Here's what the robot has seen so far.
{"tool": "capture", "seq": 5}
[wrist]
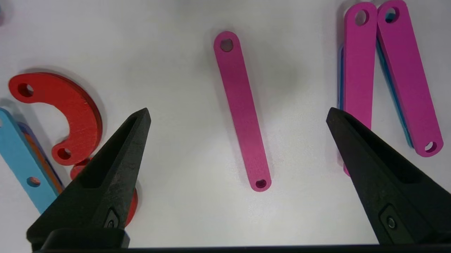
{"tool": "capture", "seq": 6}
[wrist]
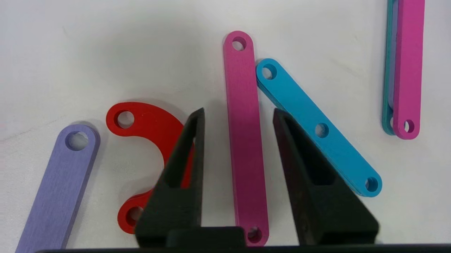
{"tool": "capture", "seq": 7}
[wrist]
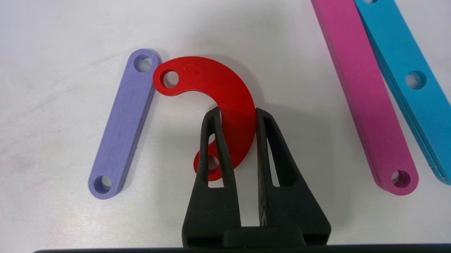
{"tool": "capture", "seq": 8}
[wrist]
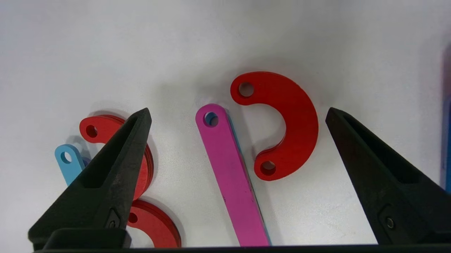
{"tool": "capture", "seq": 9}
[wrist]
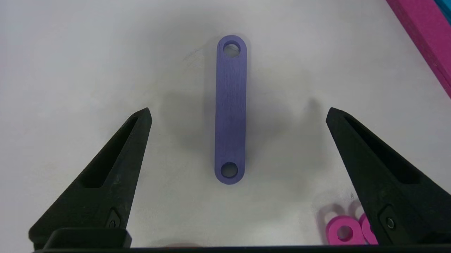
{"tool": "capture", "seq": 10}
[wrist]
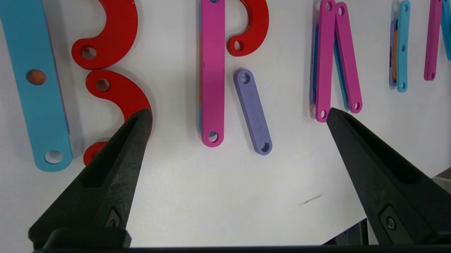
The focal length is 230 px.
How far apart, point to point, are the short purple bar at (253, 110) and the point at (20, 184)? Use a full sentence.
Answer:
The point at (20, 184) lies at a distance from the short purple bar at (253, 110) of about 18.3 centimetres.
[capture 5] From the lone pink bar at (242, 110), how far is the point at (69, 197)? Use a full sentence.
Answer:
As the crow flies, the lone pink bar at (242, 110) to the point at (69, 197) is 11.9 centimetres.
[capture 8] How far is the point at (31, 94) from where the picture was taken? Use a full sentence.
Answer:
The estimated depth of the point at (31, 94) from the camera is 17.9 centimetres.
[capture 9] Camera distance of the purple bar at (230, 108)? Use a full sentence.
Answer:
The range from the camera to the purple bar at (230, 108) is 13.3 centimetres.
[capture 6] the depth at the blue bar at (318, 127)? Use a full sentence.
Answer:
Looking through the camera, the blue bar at (318, 127) is about 15.0 centimetres away.
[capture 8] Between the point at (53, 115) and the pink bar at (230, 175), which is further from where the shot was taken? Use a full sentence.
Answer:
Of the pink bar at (230, 175) and the point at (53, 115), the one sitting further away is the point at (53, 115).
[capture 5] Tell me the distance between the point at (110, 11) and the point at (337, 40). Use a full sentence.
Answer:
The real-world distance between the point at (110, 11) and the point at (337, 40) is approximately 15.5 centimetres.
